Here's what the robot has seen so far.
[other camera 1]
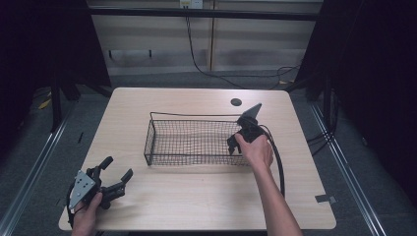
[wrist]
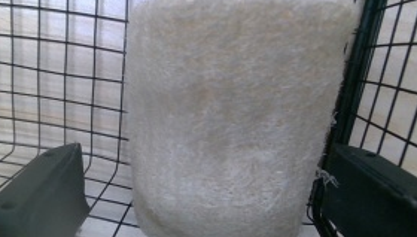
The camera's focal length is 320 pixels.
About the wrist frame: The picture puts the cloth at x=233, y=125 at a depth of 8 cm.
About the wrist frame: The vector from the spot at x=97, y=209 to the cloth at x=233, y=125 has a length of 11 cm.
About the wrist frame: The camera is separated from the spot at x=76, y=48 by 14 cm.
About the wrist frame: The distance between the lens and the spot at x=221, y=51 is 7 cm.
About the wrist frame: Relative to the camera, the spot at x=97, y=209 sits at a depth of 16 cm.
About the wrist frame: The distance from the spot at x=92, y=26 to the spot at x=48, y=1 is 2 cm.
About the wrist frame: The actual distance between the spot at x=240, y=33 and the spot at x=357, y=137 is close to 10 cm.
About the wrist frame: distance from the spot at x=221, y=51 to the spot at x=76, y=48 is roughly 9 cm
